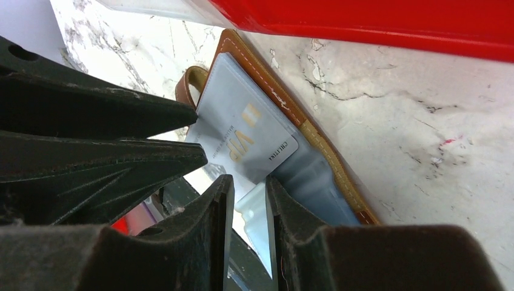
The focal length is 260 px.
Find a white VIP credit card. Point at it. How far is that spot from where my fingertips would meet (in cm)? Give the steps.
Where the fingertips would meet: pixel (249, 180), depth ~ 14.9 cm
White VIP credit card: pixel (248, 143), depth ~ 14.0 cm
Ahead = object depth - fingertip depth = 14.0 - 14.9 = -0.9 cm
Right of the fingertips ~ 0.0 cm
Down from the fingertips ~ -2.1 cm
Total distance = sqrt(ahead**2 + right**2 + down**2) = sqrt((-0.9)**2 + 0.0**2 + (-2.1)**2) = 2.3 cm
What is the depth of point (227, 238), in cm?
12.0
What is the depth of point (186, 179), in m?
0.256
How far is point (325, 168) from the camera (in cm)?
11.4
